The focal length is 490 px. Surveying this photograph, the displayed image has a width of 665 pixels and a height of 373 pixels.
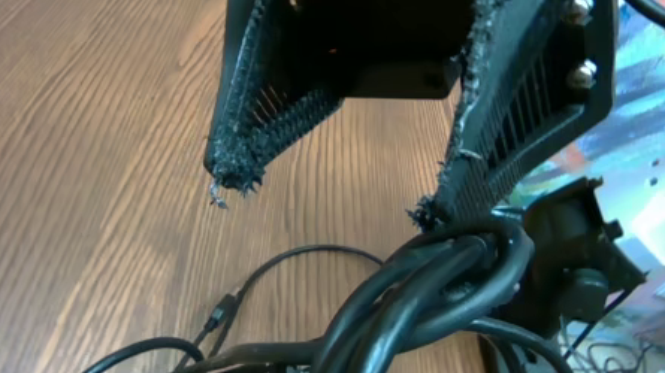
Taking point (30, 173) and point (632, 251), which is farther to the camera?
point (30, 173)

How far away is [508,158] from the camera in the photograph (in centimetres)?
13.3

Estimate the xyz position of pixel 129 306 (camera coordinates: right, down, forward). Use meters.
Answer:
(-0.167, 0.099, 0.390)

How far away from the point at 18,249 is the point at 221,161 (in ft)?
1.097

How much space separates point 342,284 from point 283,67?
0.312m

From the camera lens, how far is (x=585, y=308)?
1.144 feet

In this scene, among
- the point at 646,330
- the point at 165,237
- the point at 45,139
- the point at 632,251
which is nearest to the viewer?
the point at 632,251

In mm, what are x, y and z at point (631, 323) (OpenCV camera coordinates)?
(909, 417, 1461)

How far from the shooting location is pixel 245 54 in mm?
165

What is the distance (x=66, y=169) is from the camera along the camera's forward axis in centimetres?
46.6

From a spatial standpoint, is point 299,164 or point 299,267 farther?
point 299,164

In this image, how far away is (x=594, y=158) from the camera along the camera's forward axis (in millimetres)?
1029

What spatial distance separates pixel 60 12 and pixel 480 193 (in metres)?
0.683

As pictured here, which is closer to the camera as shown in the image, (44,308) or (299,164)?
(44,308)

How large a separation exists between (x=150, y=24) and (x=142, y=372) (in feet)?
1.601

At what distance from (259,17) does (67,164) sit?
0.384m

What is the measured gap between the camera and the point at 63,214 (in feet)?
1.415

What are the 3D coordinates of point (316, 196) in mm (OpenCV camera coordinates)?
(-18, 11, 531)

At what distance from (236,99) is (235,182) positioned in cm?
2.8

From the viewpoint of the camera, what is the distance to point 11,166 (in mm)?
452

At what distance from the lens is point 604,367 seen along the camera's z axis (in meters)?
1.452

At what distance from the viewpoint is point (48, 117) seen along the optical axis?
0.506m

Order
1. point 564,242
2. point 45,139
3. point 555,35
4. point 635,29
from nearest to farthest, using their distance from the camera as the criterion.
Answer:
1. point 555,35
2. point 564,242
3. point 45,139
4. point 635,29
